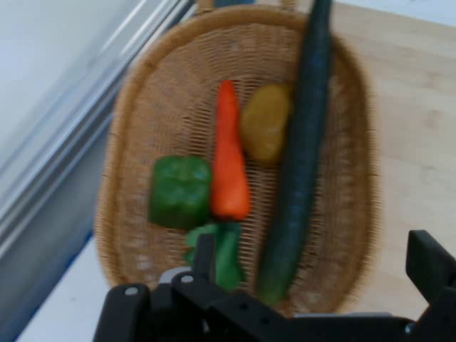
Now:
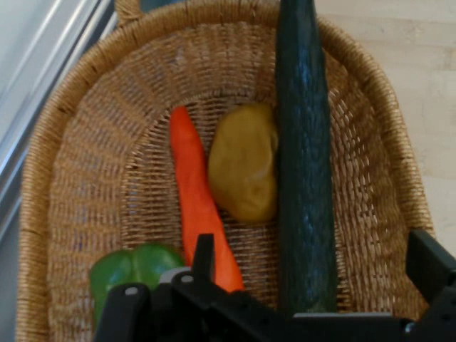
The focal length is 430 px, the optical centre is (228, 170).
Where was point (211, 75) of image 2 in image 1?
[254, 62]
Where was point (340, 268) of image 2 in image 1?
[318, 207]
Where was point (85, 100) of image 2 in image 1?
[163, 61]
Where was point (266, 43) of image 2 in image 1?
[296, 45]
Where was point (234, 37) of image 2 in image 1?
[274, 36]
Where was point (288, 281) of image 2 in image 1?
[279, 200]
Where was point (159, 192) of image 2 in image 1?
[202, 136]
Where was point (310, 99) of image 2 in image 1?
[317, 83]
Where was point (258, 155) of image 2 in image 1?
[275, 117]
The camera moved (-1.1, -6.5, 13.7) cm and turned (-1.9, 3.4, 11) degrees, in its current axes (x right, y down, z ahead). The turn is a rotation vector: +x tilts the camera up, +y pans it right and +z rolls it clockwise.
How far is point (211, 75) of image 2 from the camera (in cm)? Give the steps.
In image 1: (254, 62)
Lens distortion: small
Corrected for the turn = (254, 62) rotated by (1.9, -3.4, -11) degrees = (206, 46)
Disparity in y = 46 - 75 = -29 px
Pixels from centre = 46 - 170 = -124 px
Depth = (focal length * move down - pixels from centre * move ahead) / disparity = (430 * (-6.5) - (-124) * 13.7) / (-29) = (-2795 - (-1698.8)) / (-29) = -1096.2 / (-29) = 37.8 cm
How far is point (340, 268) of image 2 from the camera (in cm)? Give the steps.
In image 1: (318, 207)
Lens distortion: small
Corrected for the turn = (318, 207) rotated by (1.9, -3.4, -11) degrees = (296, 177)
Disparity in y = 177 - 268 = -91 px
Pixels from centre = 177 - 170 = 7 px
Depth = (focal length * move down - pixels from centre * move ahead) / disparity = (430 * (-6.5) - 7 * 13.7) / (-91) = (-2795 - 95.9) / (-91) = -2890.9 / (-91) = 31.8 cm
